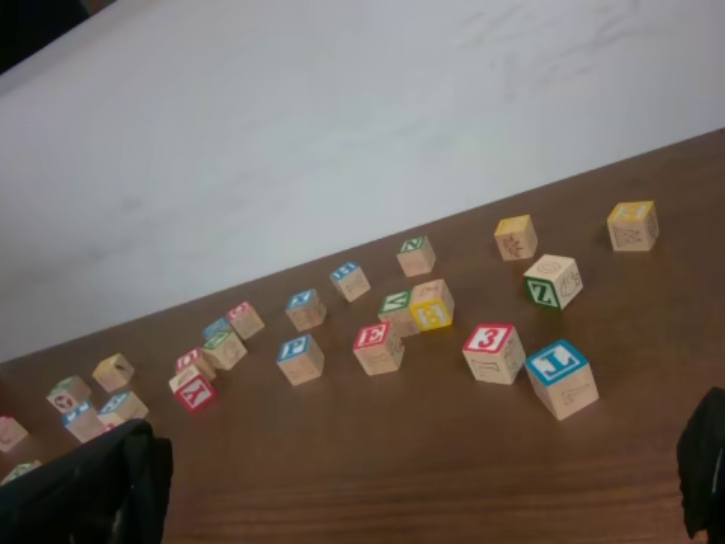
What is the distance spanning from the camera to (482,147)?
57.6 cm

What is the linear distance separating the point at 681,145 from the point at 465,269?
28.1 cm

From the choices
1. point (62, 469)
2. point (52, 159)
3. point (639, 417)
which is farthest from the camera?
point (52, 159)

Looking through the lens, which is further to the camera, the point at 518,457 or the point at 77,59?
the point at 77,59

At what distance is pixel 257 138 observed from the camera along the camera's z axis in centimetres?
63.5

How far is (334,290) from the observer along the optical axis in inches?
23.52

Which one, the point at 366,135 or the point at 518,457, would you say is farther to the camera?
the point at 366,135

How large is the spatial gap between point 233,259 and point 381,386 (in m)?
0.418

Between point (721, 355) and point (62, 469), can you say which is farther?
point (721, 355)

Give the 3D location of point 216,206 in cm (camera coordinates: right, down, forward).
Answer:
(-20.3, -9.2, 70.6)

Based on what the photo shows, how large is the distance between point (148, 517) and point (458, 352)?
32.7 centimetres

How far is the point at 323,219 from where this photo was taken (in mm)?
678

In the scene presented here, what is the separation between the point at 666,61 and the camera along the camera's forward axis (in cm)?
48.3

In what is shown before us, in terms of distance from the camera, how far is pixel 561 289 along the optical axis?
0.373 metres

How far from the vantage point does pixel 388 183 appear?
62.9 cm

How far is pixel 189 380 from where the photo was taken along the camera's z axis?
50.1cm

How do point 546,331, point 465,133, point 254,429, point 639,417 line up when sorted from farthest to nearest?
point 465,133
point 254,429
point 546,331
point 639,417

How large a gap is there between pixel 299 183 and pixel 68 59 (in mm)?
321

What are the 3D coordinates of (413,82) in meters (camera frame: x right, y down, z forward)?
(0.058, -0.216, 0.554)

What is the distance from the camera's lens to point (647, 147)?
0.533 meters

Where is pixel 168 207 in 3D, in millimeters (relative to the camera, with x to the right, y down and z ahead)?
(-276, -92, 724)

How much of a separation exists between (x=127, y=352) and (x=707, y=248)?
28.67 inches

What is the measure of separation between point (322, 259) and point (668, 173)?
1.448 feet
